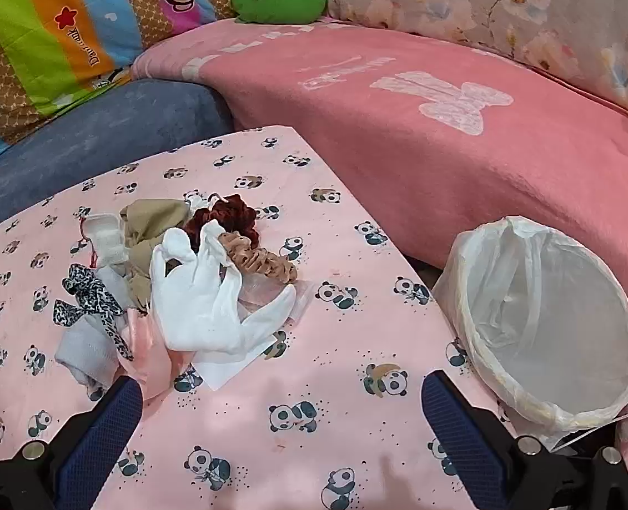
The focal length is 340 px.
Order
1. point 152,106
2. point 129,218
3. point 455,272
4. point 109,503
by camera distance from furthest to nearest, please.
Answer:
point 152,106 → point 455,272 → point 129,218 → point 109,503

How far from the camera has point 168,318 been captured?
23.8 cm

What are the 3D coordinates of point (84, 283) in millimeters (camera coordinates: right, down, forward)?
(-196, 22, 245)

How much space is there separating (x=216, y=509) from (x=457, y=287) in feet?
0.870

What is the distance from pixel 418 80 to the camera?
1.905ft

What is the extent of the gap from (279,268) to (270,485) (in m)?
0.165

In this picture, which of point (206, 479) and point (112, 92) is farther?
point (112, 92)

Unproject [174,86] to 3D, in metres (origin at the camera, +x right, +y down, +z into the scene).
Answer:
(-0.347, -0.443, 0.754)

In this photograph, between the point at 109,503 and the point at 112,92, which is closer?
the point at 109,503

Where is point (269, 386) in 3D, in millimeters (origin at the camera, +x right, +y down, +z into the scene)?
(-33, 100, 245)

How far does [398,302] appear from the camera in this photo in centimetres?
29.5

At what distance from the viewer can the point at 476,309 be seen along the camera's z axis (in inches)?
17.35

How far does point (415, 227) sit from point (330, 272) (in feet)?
0.869

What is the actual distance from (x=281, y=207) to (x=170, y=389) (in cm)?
23.1

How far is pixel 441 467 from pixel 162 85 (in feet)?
3.178

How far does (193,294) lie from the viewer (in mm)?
246

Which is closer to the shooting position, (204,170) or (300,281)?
(300,281)

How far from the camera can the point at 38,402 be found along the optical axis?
218 mm

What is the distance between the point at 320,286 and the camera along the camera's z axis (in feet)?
1.016

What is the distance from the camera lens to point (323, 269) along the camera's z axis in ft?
1.058

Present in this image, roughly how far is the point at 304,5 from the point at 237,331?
1.224 meters

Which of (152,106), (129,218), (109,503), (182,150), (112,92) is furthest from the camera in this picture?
(112,92)

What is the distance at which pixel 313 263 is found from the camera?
1.080 ft
